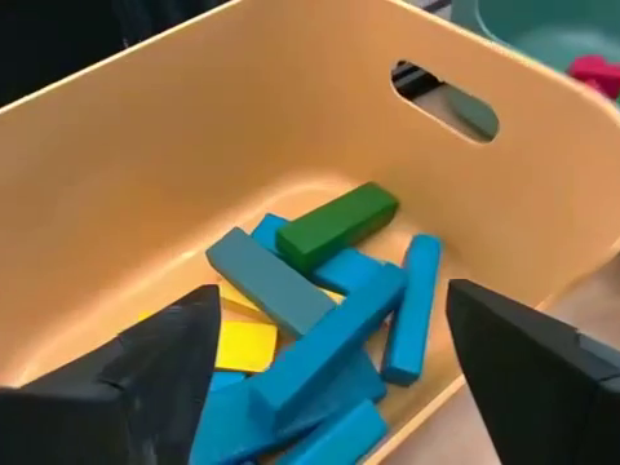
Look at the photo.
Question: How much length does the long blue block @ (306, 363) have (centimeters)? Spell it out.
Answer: ten centimetres

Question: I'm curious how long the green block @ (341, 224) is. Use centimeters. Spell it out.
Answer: seven centimetres

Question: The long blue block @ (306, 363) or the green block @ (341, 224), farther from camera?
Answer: the green block

